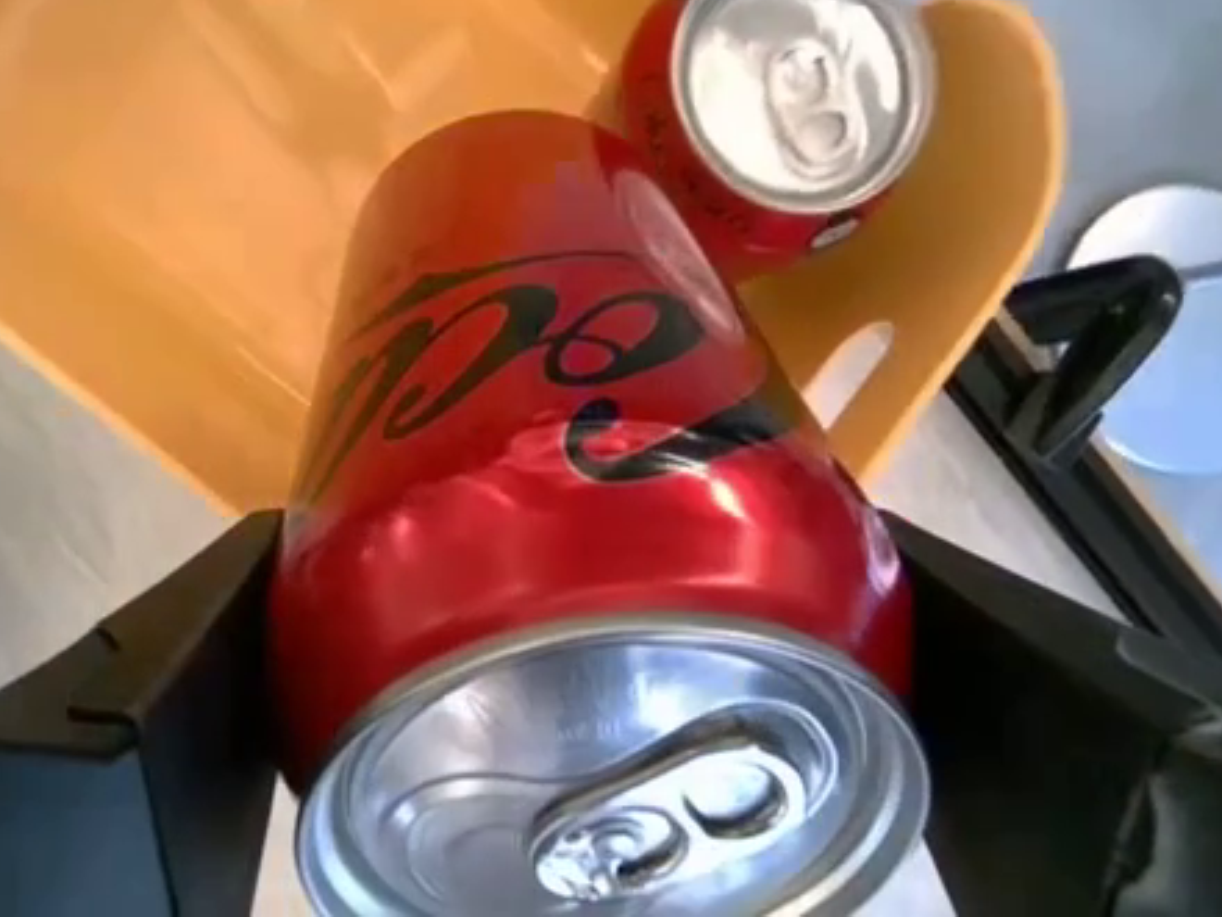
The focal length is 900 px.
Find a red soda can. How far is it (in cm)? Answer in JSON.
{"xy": [595, 621], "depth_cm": 7.0}
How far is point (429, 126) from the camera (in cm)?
29.1
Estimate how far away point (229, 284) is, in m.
0.283
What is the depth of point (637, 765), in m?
0.076
